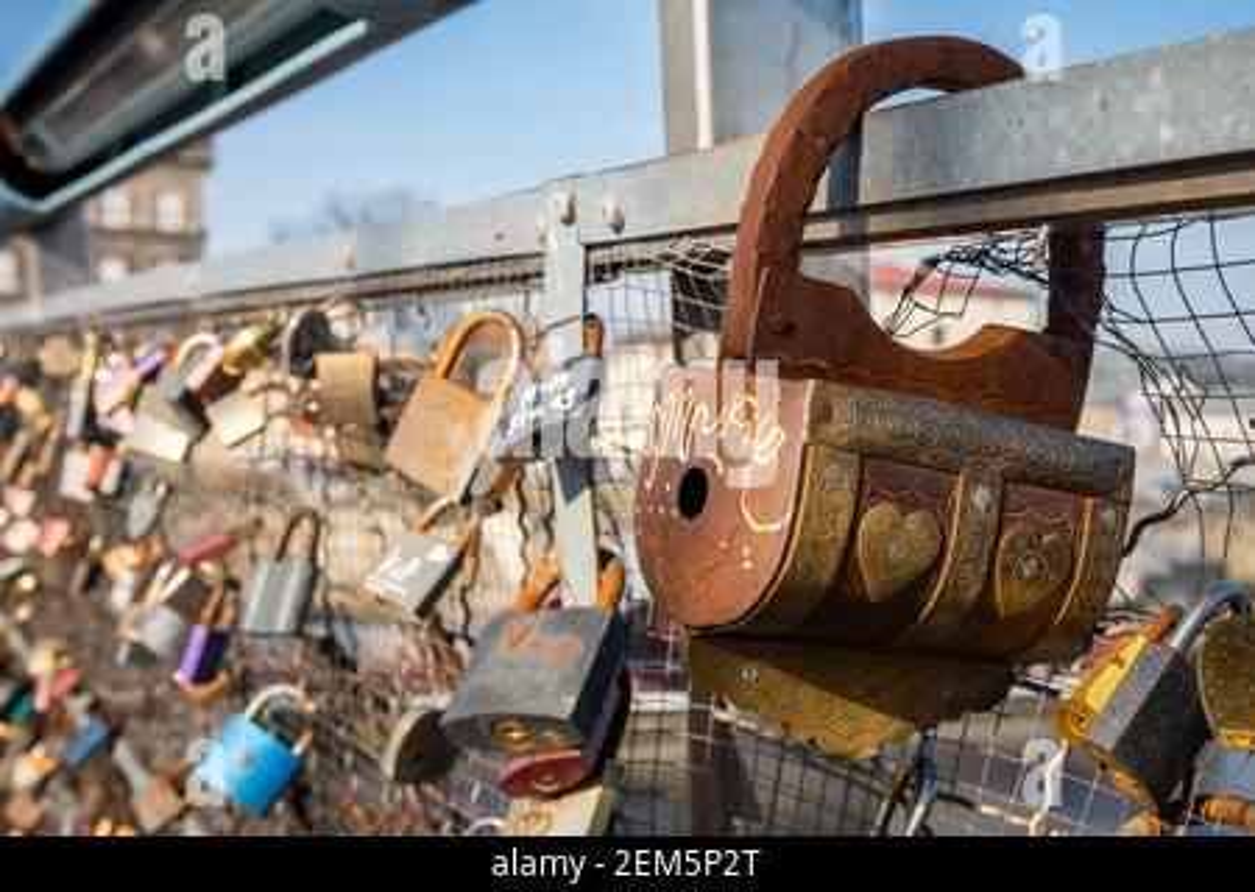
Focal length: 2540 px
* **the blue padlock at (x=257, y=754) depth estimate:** 1.19m
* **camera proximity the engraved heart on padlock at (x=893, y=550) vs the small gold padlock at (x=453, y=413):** the engraved heart on padlock
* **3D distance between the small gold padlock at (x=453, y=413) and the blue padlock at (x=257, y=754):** 0.28m
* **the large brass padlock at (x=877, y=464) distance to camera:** 0.71m
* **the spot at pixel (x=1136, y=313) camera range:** 0.78m
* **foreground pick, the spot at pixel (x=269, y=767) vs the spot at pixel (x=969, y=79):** the spot at pixel (x=969, y=79)
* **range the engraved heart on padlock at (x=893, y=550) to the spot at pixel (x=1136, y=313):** 0.13m
